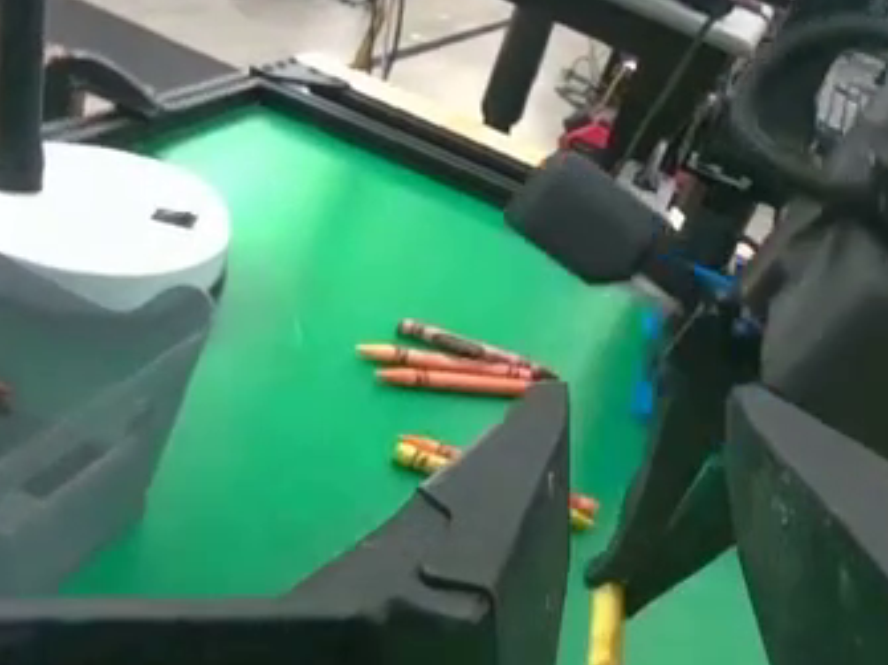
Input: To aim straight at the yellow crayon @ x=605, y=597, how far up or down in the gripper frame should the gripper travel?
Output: Around 4.7 in down, I think.
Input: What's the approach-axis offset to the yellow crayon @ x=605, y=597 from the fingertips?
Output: 4.2 in in the pointing direction.
